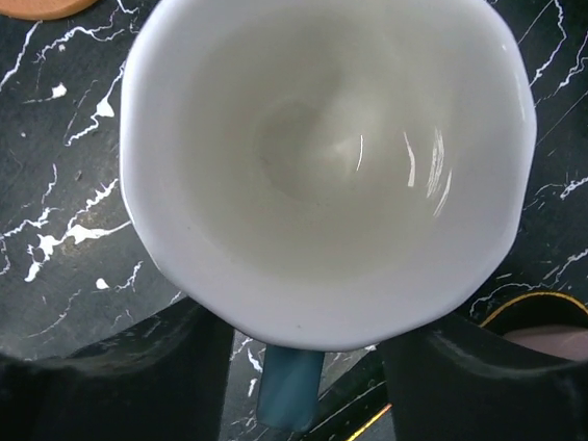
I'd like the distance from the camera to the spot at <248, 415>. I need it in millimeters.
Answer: 213
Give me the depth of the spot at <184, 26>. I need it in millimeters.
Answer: 88
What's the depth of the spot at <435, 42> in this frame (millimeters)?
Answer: 98
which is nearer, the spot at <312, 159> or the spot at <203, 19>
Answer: spot at <203, 19>
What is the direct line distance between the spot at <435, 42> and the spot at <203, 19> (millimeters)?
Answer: 55
